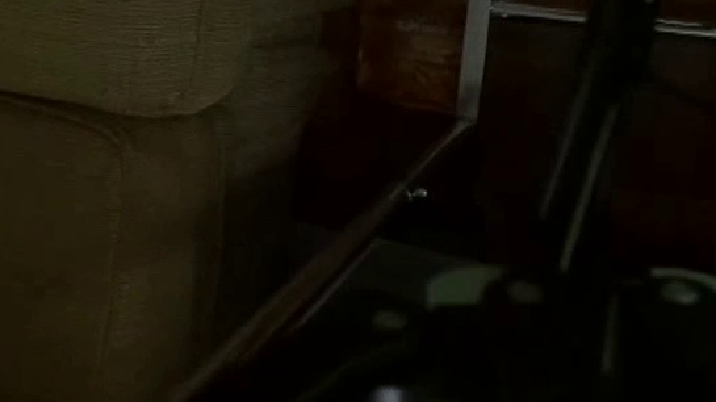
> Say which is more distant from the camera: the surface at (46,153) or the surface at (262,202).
the surface at (262,202)
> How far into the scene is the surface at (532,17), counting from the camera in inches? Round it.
around 40 inches
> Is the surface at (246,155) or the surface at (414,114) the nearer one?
the surface at (246,155)
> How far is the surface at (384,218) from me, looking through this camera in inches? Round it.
around 28 inches
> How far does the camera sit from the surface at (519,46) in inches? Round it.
around 41 inches
